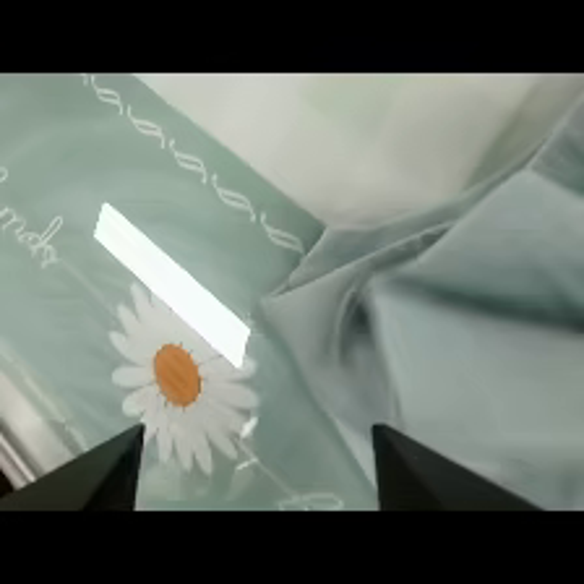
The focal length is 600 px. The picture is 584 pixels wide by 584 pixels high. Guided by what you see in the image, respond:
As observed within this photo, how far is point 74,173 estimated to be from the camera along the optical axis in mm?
394

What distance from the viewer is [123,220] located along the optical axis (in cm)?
37.4

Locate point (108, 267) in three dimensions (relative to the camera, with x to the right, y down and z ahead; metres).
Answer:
(-0.096, -0.038, 0.394)

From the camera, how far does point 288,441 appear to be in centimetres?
33.3

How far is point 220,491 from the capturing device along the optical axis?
37.7 centimetres

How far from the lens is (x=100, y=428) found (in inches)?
17.31

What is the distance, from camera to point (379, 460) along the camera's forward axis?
18.8 cm

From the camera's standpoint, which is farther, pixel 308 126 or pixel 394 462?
pixel 308 126

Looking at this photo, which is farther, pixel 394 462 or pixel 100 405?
pixel 100 405

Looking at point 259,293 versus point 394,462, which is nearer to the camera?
point 394,462

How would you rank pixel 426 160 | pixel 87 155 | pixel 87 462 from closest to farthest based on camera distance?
pixel 87 462
pixel 426 160
pixel 87 155

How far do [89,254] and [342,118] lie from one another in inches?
8.02

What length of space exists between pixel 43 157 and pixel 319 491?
286 millimetres

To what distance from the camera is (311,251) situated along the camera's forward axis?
11.70 inches

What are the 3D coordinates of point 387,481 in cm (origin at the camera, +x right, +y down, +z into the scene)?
(4.0, 4.7, 18.1)

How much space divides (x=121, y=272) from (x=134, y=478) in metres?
0.224

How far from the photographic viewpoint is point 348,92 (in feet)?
0.884

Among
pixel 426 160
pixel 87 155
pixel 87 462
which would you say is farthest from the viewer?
pixel 87 155

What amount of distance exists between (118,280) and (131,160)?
0.255 feet

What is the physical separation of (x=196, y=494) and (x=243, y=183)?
0.203m

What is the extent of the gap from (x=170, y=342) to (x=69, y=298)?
10.1cm

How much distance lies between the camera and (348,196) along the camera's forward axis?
0.915 feet

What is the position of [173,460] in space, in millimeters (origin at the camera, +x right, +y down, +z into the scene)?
(-53, 90, 398)
